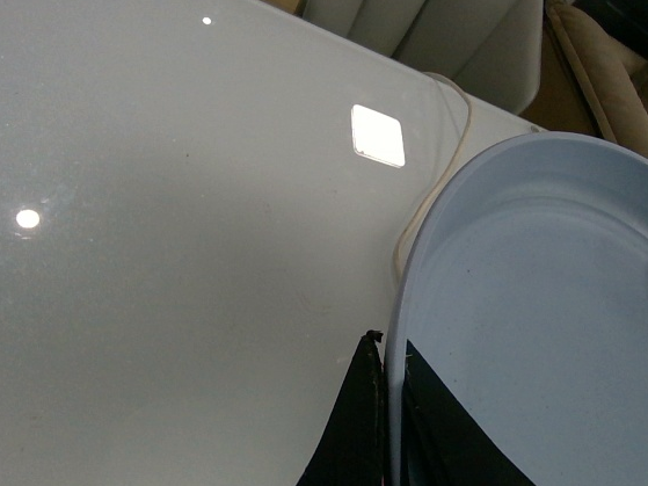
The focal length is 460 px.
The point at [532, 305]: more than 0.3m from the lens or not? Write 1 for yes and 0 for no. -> 0
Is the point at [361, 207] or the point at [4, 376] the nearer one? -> point at [4, 376]
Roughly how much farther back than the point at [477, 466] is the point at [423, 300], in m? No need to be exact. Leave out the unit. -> 0.05
